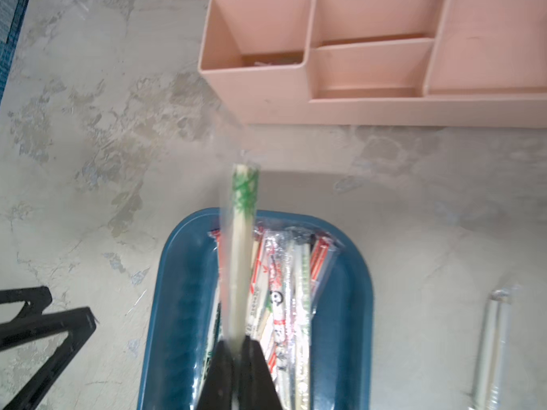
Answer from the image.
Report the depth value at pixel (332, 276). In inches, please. 9.8 in
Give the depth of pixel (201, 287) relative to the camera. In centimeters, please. 27.0 cm
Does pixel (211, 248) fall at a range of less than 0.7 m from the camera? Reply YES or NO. YES
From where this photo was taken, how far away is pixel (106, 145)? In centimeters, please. 34.2 cm
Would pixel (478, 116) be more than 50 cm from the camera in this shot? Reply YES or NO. NO
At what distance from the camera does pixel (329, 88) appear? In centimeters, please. 26.1 cm
